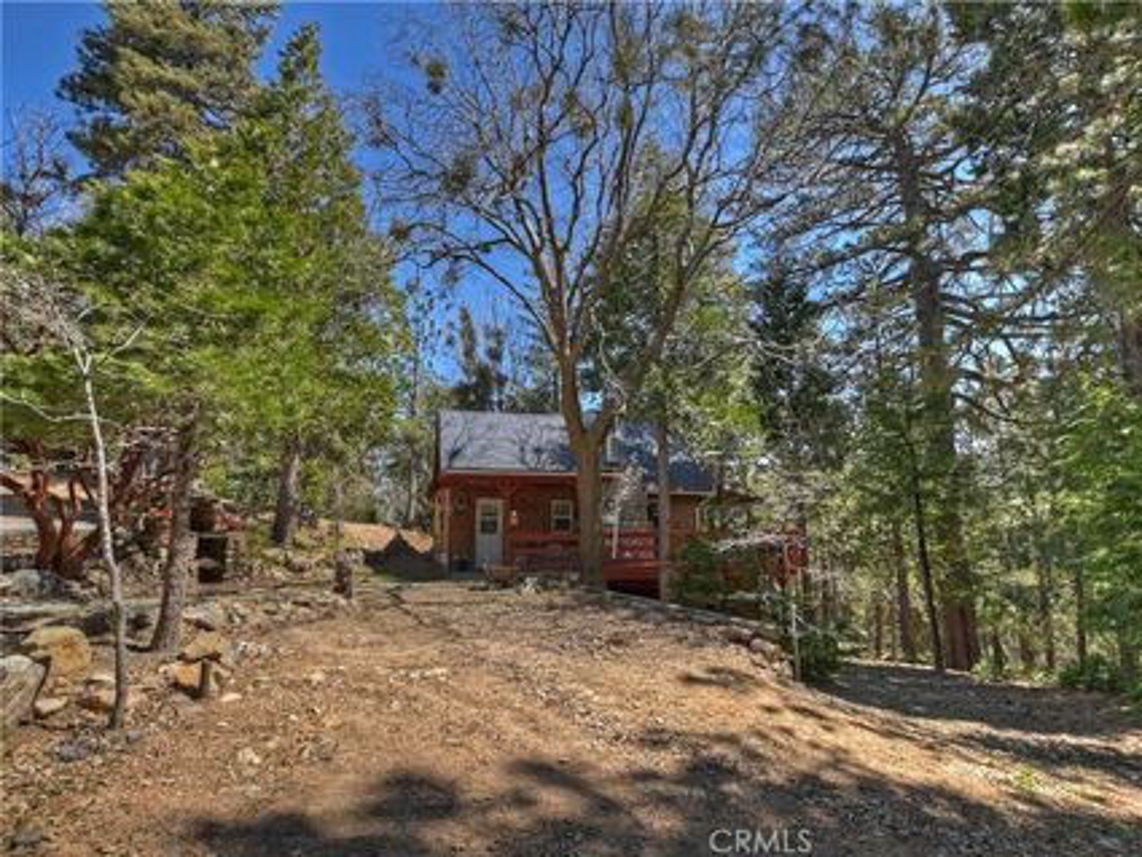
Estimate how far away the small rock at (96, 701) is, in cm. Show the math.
Edges: (78, 700), (114, 700)
Real span ~ 26.6 cm
Span in the image = 114 - 78 = 36 px
Focal length ~ 790 px
Depth = focal length * real span / span in the image = 790 * 26.6 / 36 = 583.7 cm
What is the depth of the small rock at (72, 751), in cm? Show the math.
Edges: (54, 751), (94, 744)
Real span ~ 27.1 cm
Span in the image = sqrt((94 - 54)**2 + (751 - 744)**2) = 41 px
Depth = focal length * real span / span in the image = 790 * 27.1 / 41 = 522.2 cm
